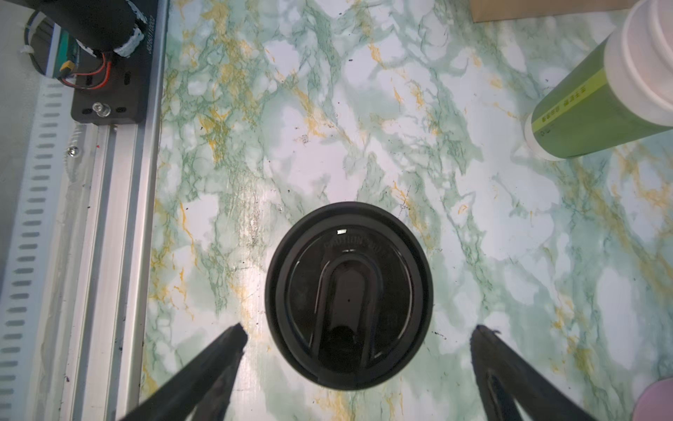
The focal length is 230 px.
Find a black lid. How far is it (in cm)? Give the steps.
Position in the image: (349, 281)
Edge pixels: (265, 295), (432, 295)
Apparent span = 432 - 265 = 167 px
Physical span: about 8.5 cm
Distance from the camera = focal length * physical span / apparent span = 230 * 8.5 / 167 = 11.7 cm
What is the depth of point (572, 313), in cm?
22.9
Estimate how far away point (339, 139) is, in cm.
25.4
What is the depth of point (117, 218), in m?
0.232
